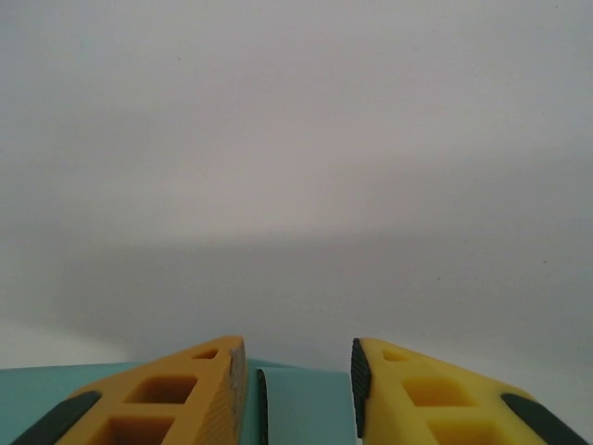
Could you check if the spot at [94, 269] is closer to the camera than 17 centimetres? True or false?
False.
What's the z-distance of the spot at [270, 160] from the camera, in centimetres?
About 25.4 centimetres.
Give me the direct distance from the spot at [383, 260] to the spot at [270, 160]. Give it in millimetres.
About 107 millimetres.
